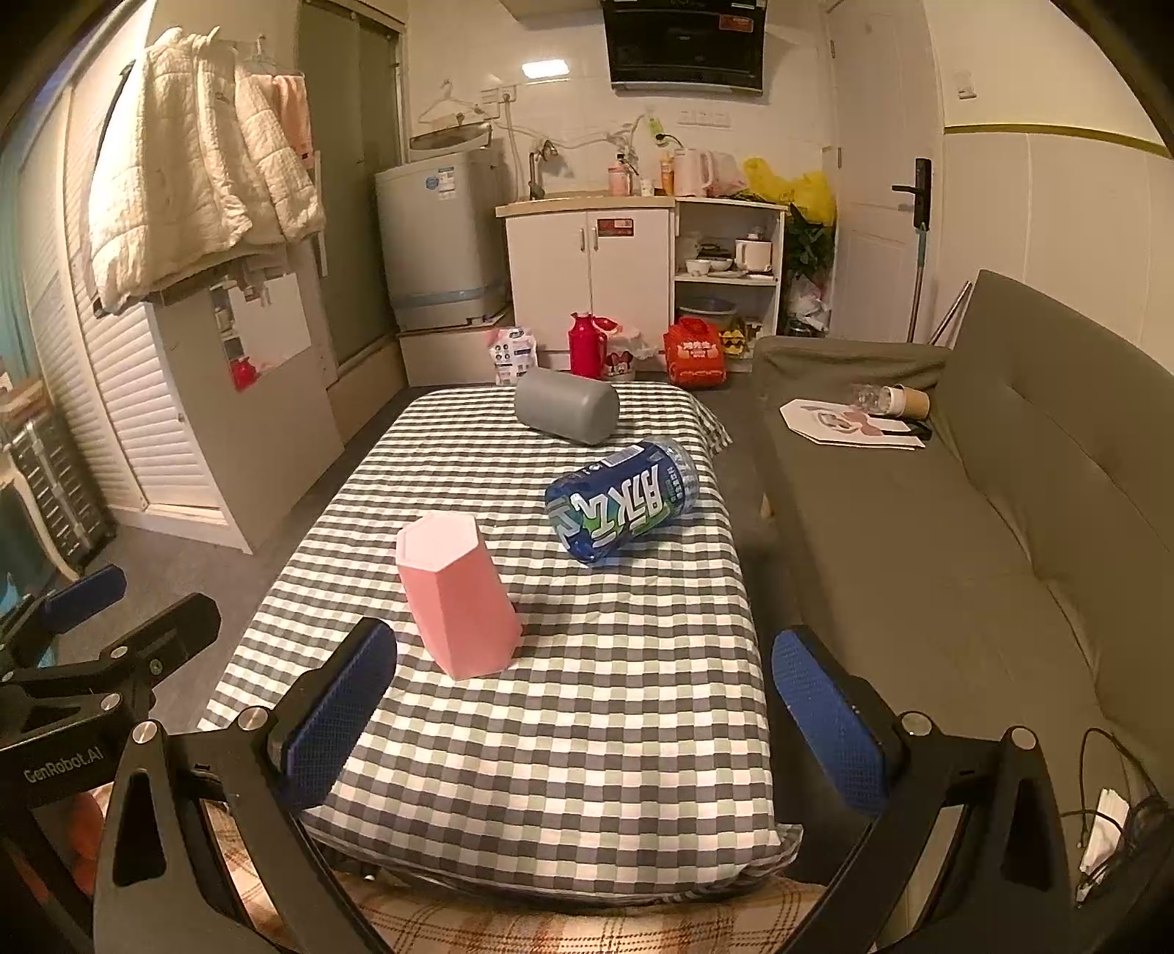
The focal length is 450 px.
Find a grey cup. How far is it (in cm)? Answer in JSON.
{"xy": [566, 414], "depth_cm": 47.3}
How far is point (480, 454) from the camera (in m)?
0.50
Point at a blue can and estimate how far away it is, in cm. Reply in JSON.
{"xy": [624, 498], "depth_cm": 32.8}
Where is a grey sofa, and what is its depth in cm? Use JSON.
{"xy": [954, 528], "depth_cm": 63.2}
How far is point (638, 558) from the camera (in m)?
0.35
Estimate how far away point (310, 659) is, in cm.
27.8
